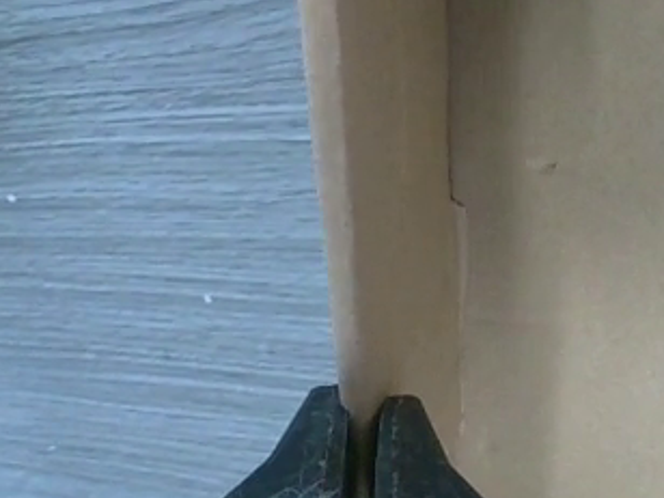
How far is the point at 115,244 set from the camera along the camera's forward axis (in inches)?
8.98

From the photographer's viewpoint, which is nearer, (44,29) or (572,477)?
(572,477)

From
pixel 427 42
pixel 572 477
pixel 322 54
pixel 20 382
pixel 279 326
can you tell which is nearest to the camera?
pixel 322 54

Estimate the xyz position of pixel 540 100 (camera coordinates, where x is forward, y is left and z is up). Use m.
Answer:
(0.163, -0.040, 0.028)

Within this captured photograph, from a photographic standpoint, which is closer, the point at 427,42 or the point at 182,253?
the point at 427,42

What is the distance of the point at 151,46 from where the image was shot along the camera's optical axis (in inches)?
7.94

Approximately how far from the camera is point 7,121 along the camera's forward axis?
0.754ft

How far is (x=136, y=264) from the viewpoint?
0.745 feet

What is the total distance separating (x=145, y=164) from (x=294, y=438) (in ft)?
0.379

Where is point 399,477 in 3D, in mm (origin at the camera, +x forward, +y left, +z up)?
(101, -8, -28)

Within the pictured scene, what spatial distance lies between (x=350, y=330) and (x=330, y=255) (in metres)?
0.012

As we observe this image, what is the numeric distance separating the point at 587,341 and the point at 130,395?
13.4cm

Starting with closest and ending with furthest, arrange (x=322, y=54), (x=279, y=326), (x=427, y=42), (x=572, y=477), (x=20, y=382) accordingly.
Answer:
(x=322, y=54)
(x=427, y=42)
(x=572, y=477)
(x=279, y=326)
(x=20, y=382)

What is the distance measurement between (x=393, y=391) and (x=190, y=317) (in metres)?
0.098

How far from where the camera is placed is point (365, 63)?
0.124m

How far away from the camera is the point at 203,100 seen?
0.657 feet

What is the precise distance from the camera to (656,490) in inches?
7.07

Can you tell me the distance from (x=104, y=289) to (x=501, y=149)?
12.1cm

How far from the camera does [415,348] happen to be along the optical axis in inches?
5.96

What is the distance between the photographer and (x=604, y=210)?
165 mm

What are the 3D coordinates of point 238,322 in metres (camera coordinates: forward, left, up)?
(0.218, 0.024, -0.019)

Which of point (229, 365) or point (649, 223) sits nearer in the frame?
point (649, 223)

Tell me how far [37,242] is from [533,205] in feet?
0.466
